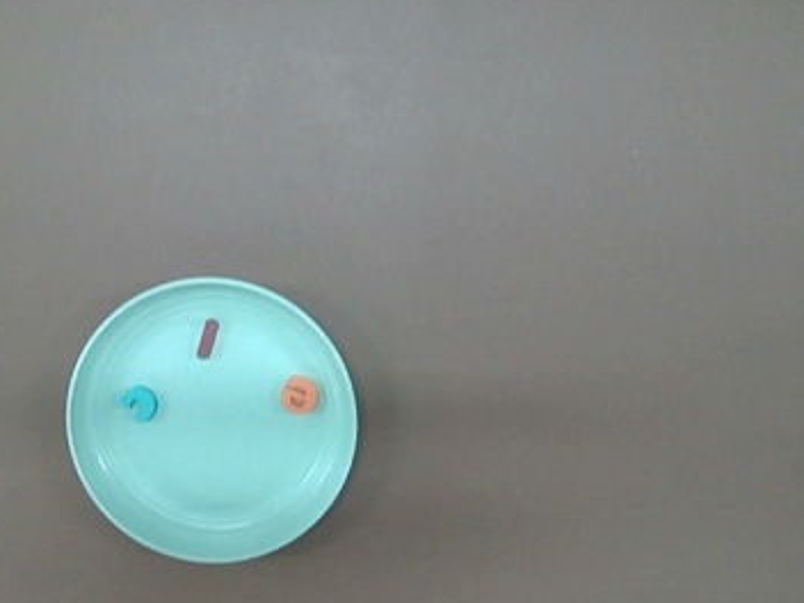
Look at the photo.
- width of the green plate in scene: 0.197 meters
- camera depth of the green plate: 0.626 meters
